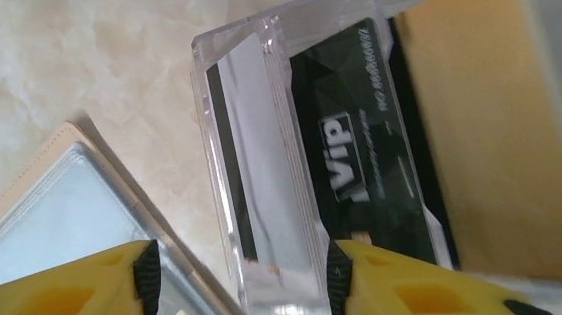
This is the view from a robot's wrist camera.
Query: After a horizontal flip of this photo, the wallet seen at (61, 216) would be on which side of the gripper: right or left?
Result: Right.
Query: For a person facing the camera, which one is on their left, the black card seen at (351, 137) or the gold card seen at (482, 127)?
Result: The gold card.
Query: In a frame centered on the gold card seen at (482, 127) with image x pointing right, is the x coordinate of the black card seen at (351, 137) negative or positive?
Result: Negative.
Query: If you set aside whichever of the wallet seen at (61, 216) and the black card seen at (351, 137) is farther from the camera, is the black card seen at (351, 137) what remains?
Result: Yes.
